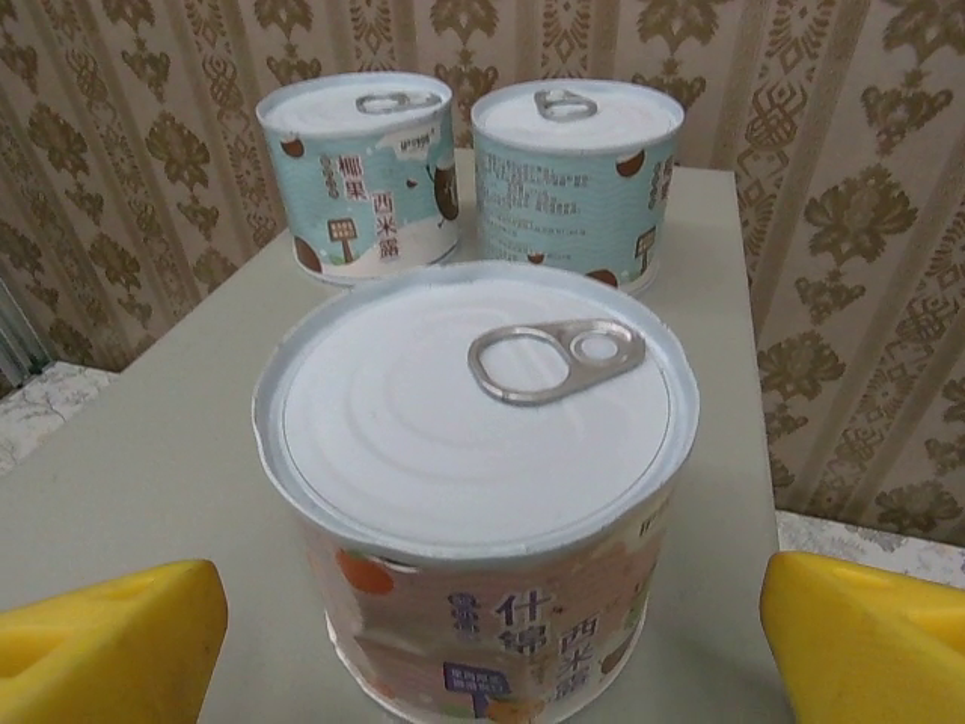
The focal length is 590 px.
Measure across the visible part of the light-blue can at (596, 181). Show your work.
Actual span ≈ 6.8 cm
Edges: (477, 161), (667, 194)
Span in pixels = √((667 − 477)² + (194 − 161)²) = 193 px
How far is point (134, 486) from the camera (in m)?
0.161
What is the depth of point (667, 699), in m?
0.116
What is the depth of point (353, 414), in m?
0.094
